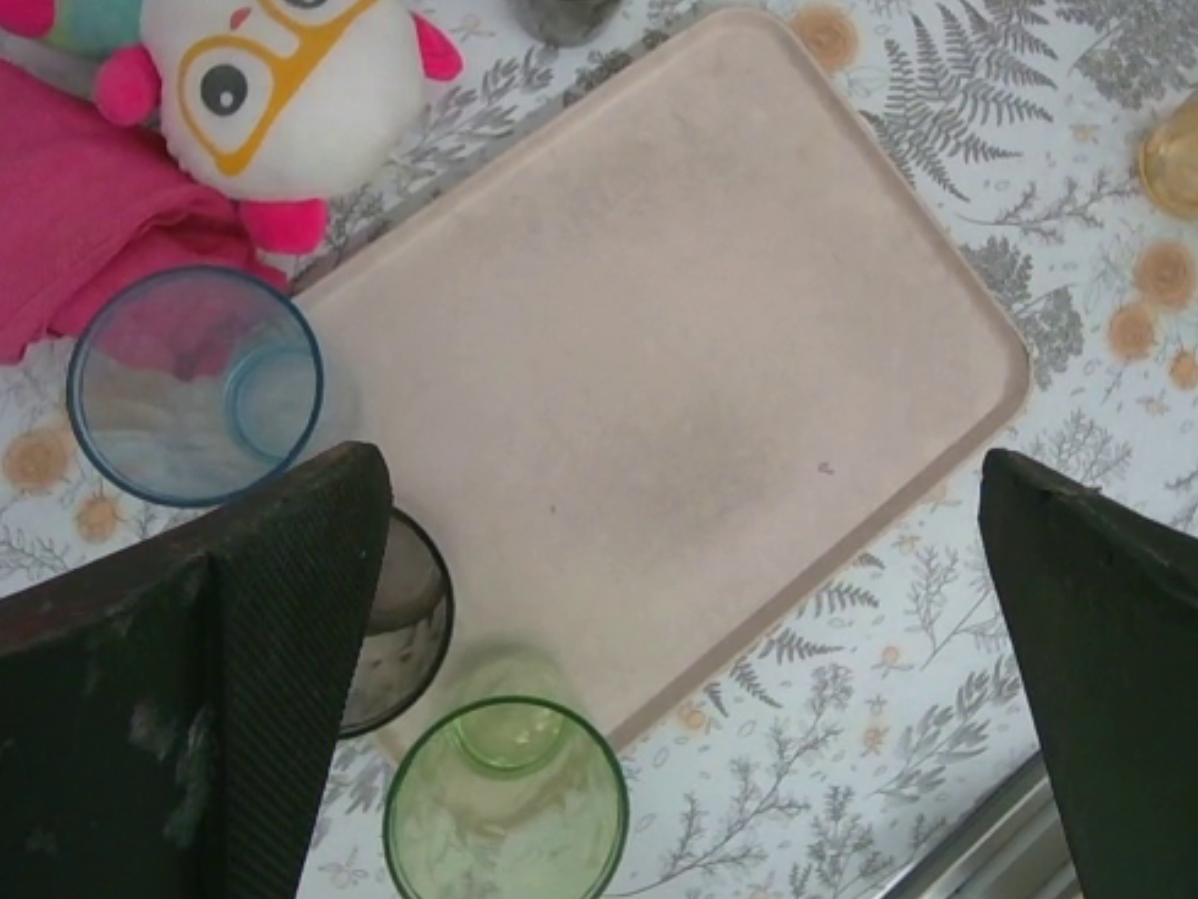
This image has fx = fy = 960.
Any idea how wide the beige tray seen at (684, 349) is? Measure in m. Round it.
0.31 m
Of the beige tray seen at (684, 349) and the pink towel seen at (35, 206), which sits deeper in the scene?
The beige tray, I'd say.
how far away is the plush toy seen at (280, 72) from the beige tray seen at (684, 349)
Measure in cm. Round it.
roughly 23 cm
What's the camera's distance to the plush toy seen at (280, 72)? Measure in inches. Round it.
I'd estimate 16 in.
